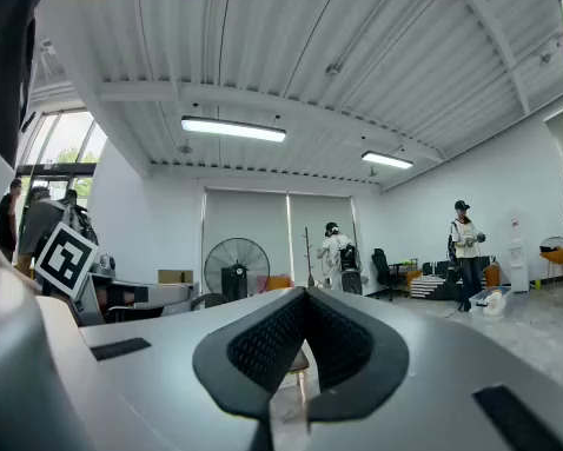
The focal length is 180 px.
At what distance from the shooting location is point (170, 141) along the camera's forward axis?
2406mm

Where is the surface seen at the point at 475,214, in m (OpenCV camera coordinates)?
(3.438, -0.068, 2.087)

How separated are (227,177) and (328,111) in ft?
7.493

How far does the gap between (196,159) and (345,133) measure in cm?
259.4

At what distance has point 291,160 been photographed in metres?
3.124

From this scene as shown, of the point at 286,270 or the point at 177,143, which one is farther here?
the point at 286,270

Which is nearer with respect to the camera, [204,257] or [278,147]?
[278,147]

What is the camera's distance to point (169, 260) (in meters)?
2.998

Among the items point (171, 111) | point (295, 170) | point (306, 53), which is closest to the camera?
point (306, 53)

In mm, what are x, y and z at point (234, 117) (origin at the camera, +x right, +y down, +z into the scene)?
(-629, -1344, 2000)

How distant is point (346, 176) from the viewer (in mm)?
3784

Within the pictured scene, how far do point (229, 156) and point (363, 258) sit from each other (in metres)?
3.542

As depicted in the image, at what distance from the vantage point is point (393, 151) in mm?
2657

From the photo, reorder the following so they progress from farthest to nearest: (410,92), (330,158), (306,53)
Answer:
(330,158) > (410,92) > (306,53)

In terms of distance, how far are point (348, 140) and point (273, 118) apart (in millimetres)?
1233

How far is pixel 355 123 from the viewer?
192.2cm

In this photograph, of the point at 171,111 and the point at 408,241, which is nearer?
the point at 171,111

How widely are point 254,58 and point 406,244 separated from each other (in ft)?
14.818

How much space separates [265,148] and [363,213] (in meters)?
2.809

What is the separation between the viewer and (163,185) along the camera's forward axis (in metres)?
3.090

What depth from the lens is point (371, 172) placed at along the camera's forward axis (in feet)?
9.327

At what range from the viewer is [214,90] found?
147.7 centimetres

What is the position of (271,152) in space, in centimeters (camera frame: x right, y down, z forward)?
(-19.2, -122.0, 284.6)
